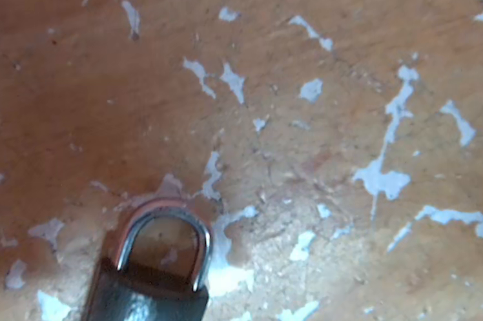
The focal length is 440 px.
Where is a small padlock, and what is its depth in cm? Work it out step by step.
Location: (145, 303)
Endpoints: (96, 272), (205, 308)
Apparent size = sqrt((205 - 96)**2 + (308 - 272)**2) = 115 px
Real size ~ 3.2 cm
Depth = focal length * real size / apparent size = 440 * 3.2 / 115 = 12.2 cm
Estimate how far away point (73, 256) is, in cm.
12.5
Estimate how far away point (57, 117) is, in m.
0.114
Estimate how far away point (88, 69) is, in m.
0.111
